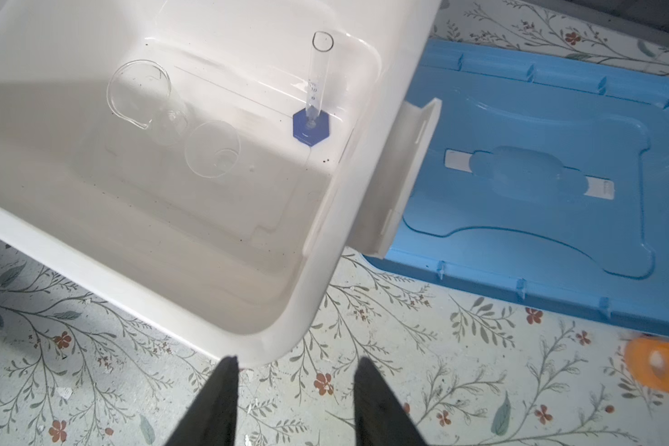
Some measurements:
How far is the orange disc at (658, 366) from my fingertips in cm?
about 37.3 centimeters
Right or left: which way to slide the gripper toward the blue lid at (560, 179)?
right
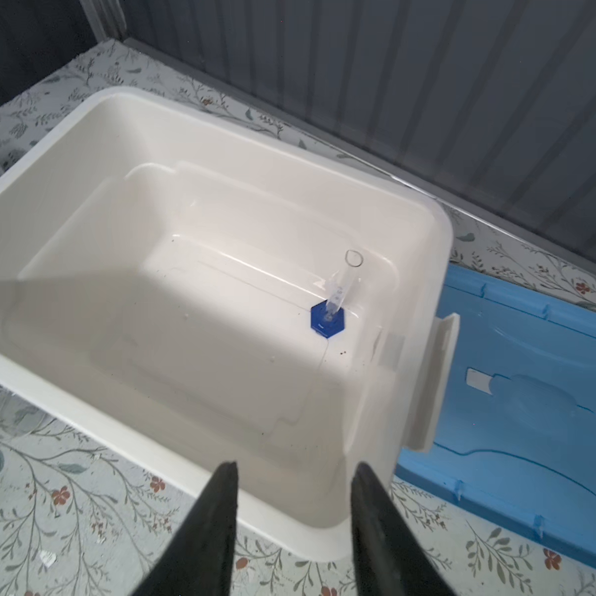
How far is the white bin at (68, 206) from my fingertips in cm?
about 30.8 centimeters
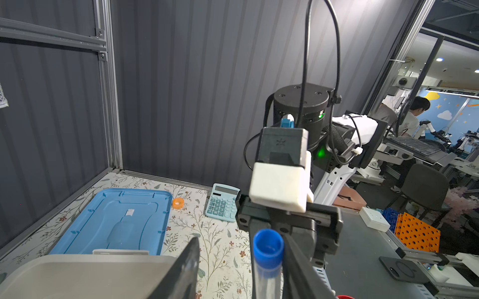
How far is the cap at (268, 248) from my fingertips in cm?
about 1.7 centimeters
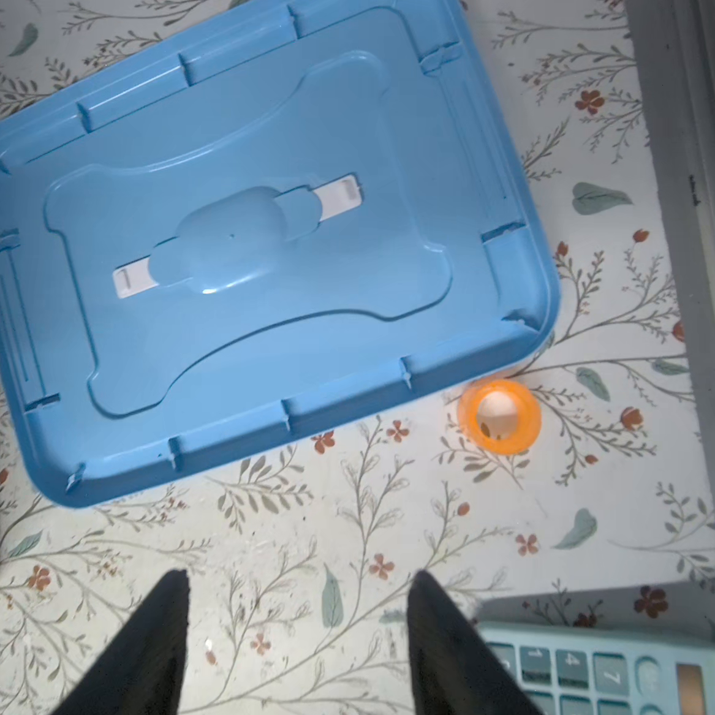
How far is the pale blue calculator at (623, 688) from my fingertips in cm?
about 22.2 centimeters
